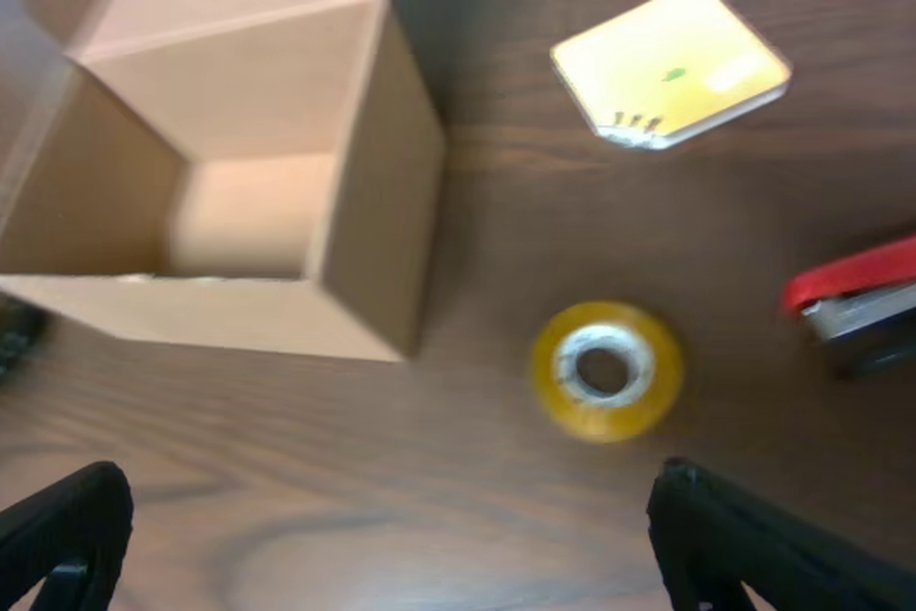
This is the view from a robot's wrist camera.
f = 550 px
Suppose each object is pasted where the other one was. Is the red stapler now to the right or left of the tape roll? Left.
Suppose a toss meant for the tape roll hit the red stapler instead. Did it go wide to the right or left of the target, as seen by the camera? Right.
